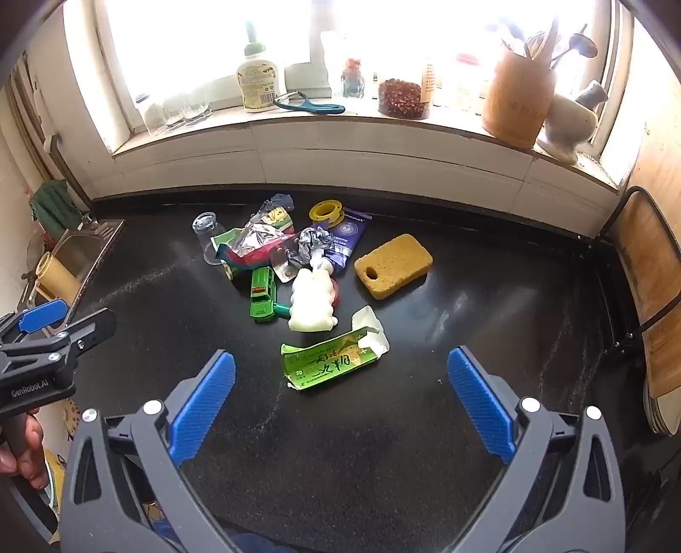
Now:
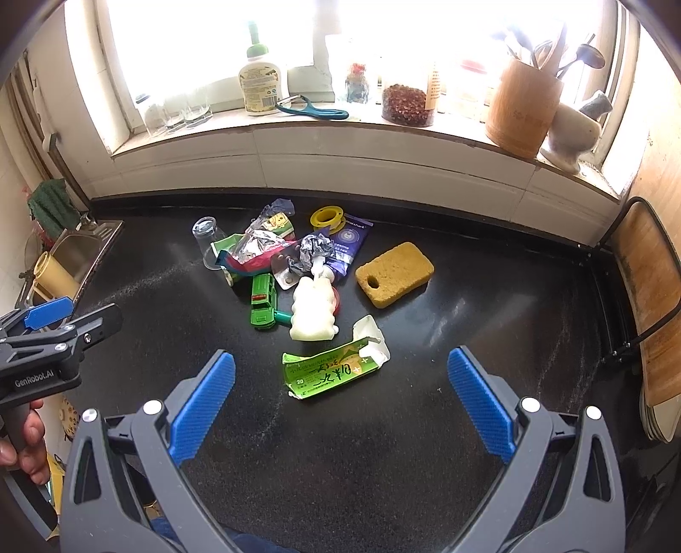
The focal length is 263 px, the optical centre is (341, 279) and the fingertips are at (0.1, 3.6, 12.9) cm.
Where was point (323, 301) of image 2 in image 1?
[322, 293]
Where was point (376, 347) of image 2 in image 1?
[375, 337]
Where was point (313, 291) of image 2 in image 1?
[312, 282]
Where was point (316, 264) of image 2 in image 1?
[314, 256]
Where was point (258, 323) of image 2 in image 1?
[258, 316]
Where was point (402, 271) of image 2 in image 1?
[401, 262]
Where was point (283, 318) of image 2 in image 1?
[282, 310]
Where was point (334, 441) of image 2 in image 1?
[334, 434]
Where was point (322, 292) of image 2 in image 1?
[321, 283]
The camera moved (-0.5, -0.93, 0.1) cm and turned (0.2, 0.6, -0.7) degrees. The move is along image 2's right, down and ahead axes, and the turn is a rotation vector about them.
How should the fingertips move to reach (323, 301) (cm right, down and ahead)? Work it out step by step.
In image 1: (322, 293)
Lens distortion: small
Without the rotation = (322, 293) rotated by (-0.2, -0.6, 0.7) degrees = (319, 294)
Disparity in y = 294 - 301 = -7 px, too small to triangulate
Depth ≈ 31.0 cm
Right of the camera = (x - centre x) · depth / focal length = (323 - 341) · 31.0 / 263 = -2.1 cm
Down from the camera = (y - centre y) · depth / focal length = (301 - 279) · 31.0 / 263 = 2.6 cm
Offset = (right, down, depth) - fingertips = (-2.1, 2.6, 31.0) - (0.1, 3.6, 12.9) = (-2.2, -1.0, 18.1) cm
Between the fingers? no
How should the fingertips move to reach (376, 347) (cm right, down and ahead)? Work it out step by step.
In image 1: (375, 337)
Lens distortion: small
Without the rotation = (375, 337) rotated by (-0.2, -0.6, 0.7) degrees = (372, 338)
Disparity in y = 338 - 347 = -9 px, too small to triangulate
Depth ≈ 30.8 cm
Right of the camera ≈ 4.2 cm
Down from the camera ≈ 8.1 cm
Offset = (right, down, depth) - fingertips = (4.2, 8.1, 30.8) - (0.1, 3.6, 12.9) = (4.1, 4.5, 17.9) cm
Between the fingers? no
